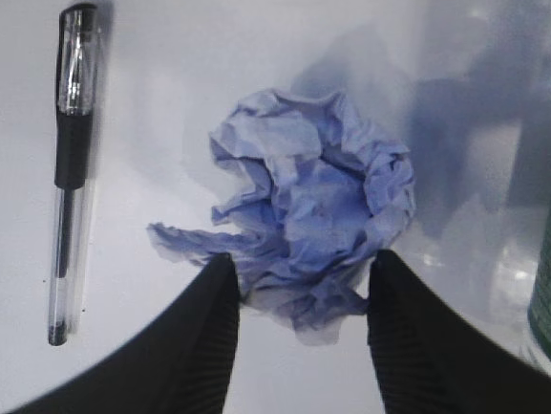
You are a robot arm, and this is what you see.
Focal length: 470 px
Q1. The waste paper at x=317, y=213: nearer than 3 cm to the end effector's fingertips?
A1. Yes.

